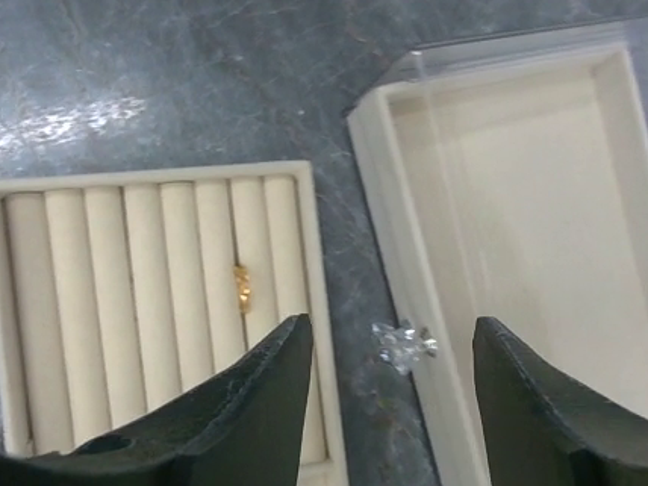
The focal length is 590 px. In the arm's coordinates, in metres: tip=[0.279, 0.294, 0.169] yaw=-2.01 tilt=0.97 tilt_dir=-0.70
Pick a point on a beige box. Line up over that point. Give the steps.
Beige box: at (512, 183)
Where the gripper would land: (291, 306)
Offset right in the picture ≈ 0.104 m
Offset up in the picture ≈ 0.059 m
Picture right, in the arm's axes = (cos(yaw), sin(yaw)) = (cos(-2.01), sin(-2.01)) = (-0.425, -0.905)
Picture up, in the arm's axes = (-sin(yaw), cos(yaw)) = (0.905, -0.425)
Move = offset right × picture right + offset up × picture up = 0.104 × (-0.425, -0.905) + 0.059 × (0.905, -0.425) = (0.009, -0.119) m
New position = tip + move = (0.279, 0.294) + (0.009, -0.119) = (0.288, 0.175) m
Distance to move = √(0.009² + (-0.119)²) = 0.119 m
Lined up to begin with (within 0.02 m)? 0.119 ≥ 0.02, so no
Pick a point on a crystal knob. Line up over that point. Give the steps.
Crystal knob: at (405, 344)
Where the gripper would land: (291, 306)
Offset right in the picture ≈ 0.043 m
Offset up in the picture ≈ -0.016 m
Picture right, in the arm's axes = (cos(yaw), sin(yaw)) = (cos(-2.01), sin(-2.01)) = (-0.425, -0.905)
Picture up, in the arm's axes = (-sin(yaw), cos(yaw)) = (0.905, -0.425)
Move = offset right × picture right + offset up × picture up = 0.043 × (-0.425, -0.905) + (-0.016) × (0.905, -0.425) = (-0.033, -0.032) m
New position = tip + move = (0.279, 0.294) + (-0.033, -0.032) = (0.246, 0.262) m
Distance to move = √((-0.033)² + (-0.032)²) = 0.046 m
Lined up to begin with (within 0.02 m)? 0.046 ≥ 0.02, so no
